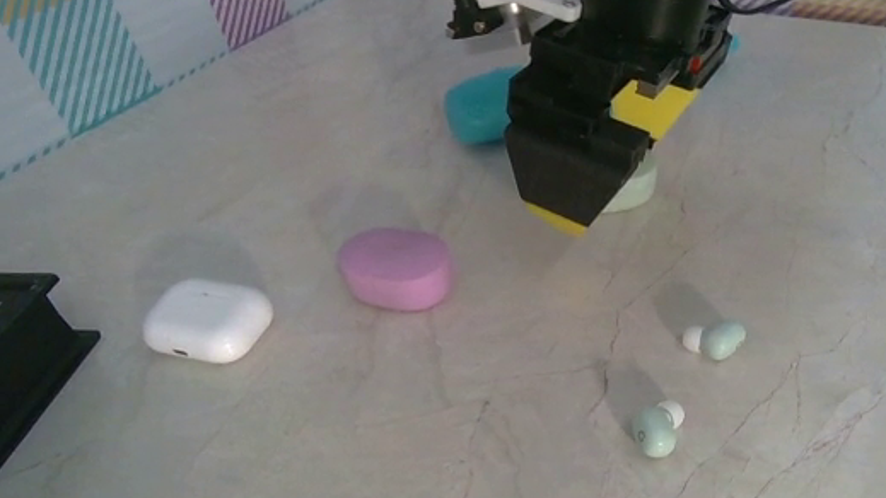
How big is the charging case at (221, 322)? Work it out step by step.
Physical size ≈ 5.5 cm
Opposite edges: (151, 311), (264, 330)
Size in the image = √((264 - 151)² + (330 - 311)²) = 115 px
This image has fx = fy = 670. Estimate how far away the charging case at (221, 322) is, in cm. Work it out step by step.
Distance = focal length × physical size / size in the image = 670 × 5.5 / 115 = 32.0 cm
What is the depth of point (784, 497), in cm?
25.4
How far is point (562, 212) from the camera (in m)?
0.314
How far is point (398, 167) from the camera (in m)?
0.446
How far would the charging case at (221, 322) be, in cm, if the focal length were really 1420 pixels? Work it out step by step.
Distance = focal length × physical size / size in the image = 1420 × 5.5 / 115 = 67.9 cm
